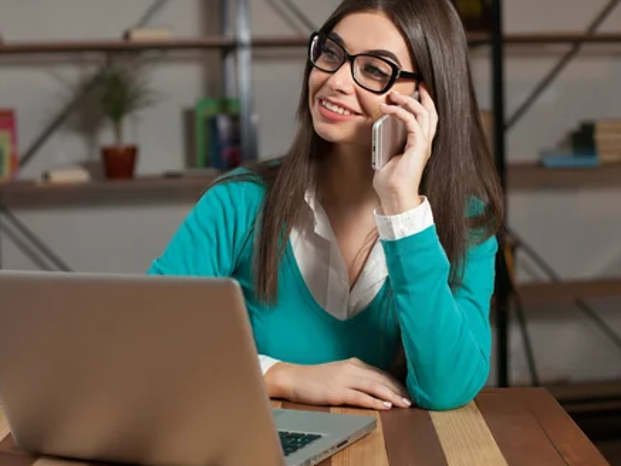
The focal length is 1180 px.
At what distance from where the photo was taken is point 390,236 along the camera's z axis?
5.47 feet

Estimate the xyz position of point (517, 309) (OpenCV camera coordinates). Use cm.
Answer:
(76, 28, 432)

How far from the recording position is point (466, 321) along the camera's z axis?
1762 mm

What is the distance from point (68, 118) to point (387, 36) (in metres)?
2.49

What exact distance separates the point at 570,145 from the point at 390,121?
2.81 m

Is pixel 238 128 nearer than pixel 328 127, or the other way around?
pixel 328 127

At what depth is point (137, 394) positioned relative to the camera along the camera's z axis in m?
1.28

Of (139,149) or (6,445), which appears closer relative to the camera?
(6,445)

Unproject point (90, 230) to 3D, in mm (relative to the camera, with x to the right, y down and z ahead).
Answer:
(-790, -8, 4197)

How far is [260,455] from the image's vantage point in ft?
4.11

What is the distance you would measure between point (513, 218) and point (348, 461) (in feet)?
10.5

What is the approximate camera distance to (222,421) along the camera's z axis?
1.25 meters

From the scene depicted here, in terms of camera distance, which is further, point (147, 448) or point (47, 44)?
point (47, 44)

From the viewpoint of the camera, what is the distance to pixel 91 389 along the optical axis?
130 cm

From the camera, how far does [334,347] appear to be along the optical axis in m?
1.90

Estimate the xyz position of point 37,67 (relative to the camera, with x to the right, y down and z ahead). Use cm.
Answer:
(-96, -58, 411)

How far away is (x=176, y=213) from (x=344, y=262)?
2371mm

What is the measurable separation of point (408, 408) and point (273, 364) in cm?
24

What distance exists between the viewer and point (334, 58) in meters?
1.86

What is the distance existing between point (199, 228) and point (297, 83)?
2365mm

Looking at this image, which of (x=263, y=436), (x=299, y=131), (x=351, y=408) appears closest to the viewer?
(x=263, y=436)

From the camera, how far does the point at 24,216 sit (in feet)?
13.7

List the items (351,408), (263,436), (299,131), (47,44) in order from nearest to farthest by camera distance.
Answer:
1. (263,436)
2. (351,408)
3. (299,131)
4. (47,44)
